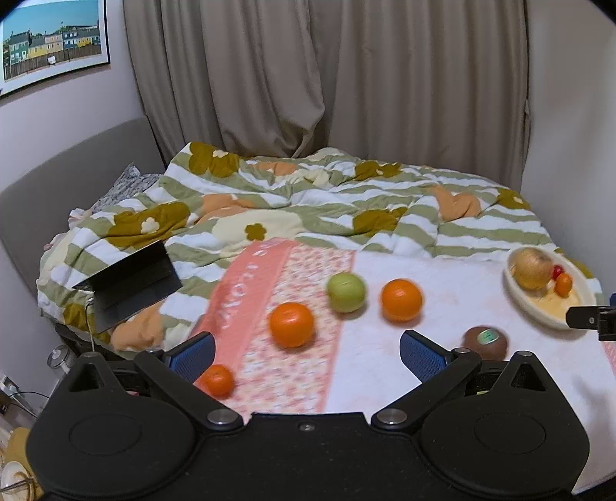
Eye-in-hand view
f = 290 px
The distance between the lens and the dark box located at (130, 285) is 29.5 inches.
The range from the camera to point (318, 37) is 41.9 inches.
From where the picture was taken, the white cloth located at (385, 370) is about 12.3 inches away.
The segment joining the small orange located at (217, 380) and the dark box located at (130, 285) has a length of 25.1 inches.
Measured from the camera, the striped flowered duvet located at (346, 215) is 36.3 inches away.
In this image, the depth of point (189, 96) is roughly 50.9 inches.
The z-distance from the camera to the green apple located at (345, 292) is 14.2 inches.
Of the small orange located at (217, 380) and point (332, 98), the more distant from the viewpoint is point (332, 98).
